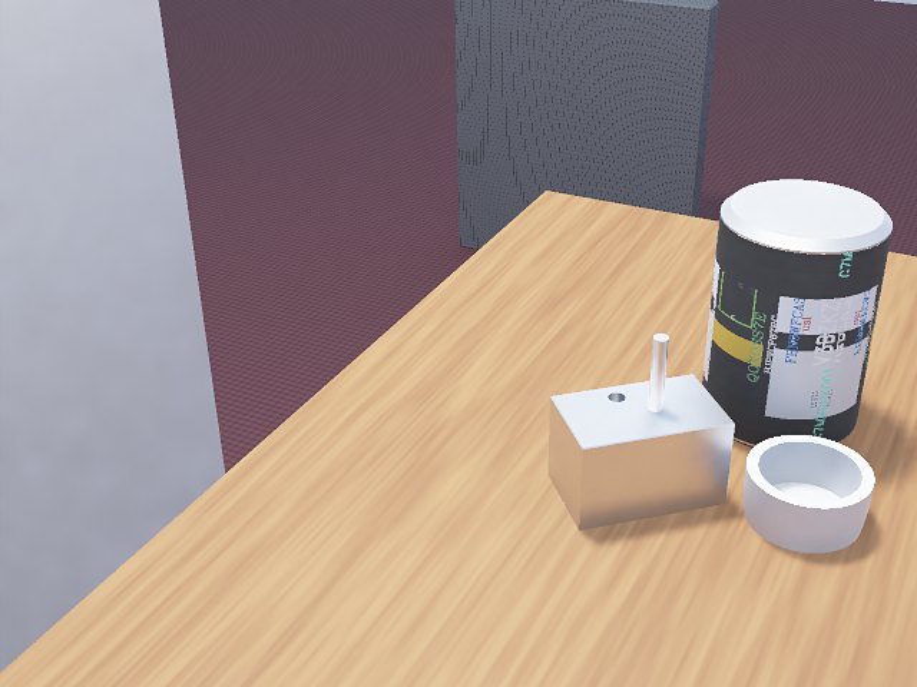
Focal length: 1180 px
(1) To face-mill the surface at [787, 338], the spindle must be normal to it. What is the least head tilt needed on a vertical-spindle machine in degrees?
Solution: 90
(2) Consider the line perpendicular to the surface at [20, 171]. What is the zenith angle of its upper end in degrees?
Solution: 90
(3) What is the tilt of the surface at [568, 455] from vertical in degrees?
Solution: 0
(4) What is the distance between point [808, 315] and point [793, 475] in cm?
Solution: 7.3
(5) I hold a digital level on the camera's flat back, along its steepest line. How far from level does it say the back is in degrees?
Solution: 60
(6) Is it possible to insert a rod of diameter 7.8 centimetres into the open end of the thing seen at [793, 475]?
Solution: nope
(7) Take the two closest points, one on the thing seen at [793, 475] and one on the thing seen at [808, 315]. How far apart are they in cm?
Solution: 1.6
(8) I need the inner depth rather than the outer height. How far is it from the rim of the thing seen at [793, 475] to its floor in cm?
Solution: 2.2
